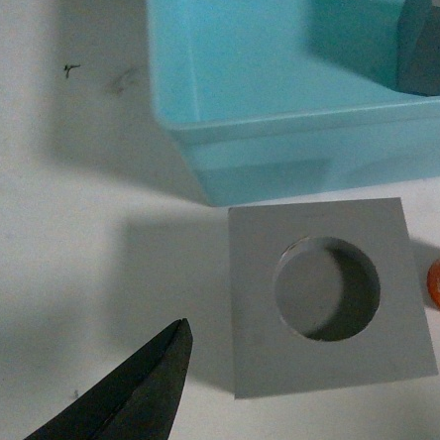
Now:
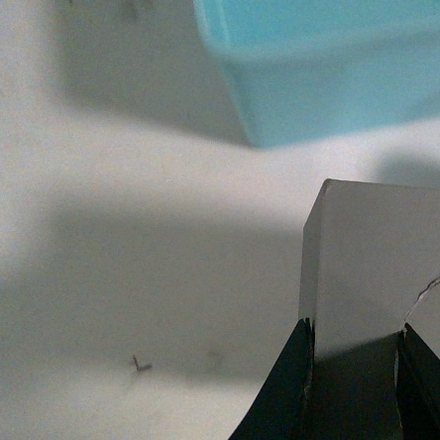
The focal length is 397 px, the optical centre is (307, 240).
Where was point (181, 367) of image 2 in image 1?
hidden
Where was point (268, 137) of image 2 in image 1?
[221, 196]
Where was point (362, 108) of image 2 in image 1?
[304, 175]
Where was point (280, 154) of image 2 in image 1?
hidden
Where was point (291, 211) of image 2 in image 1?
hidden
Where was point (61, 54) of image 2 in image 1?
[52, 118]
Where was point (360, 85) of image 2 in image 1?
[296, 155]
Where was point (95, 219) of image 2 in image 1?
[59, 262]
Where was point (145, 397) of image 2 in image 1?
hidden
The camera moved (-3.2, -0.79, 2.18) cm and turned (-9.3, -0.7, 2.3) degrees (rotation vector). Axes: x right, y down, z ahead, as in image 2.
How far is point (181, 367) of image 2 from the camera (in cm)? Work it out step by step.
Same point in image 1: hidden, so can't triangulate
Depth by eye: about 21.8 cm
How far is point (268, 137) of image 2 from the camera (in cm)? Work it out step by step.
Same point in image 1: (221, 196)
Lens distortion: small
Without the rotation = (221, 196) rotated by (9.3, 0.7, -2.3) degrees = (220, 133)
Disparity in x = 220 - 268 = -48 px
Pixels from centre = 220 - 307 = -87 px
Depth = (focal length * move right - pixels from centre * move ahead) / disparity = (397 * (-3.2) - (-87) * 2.18) / (-48) = (-1270.4 - (-189.66)) / (-48) = -1080.74 / (-48) = 22.5 cm
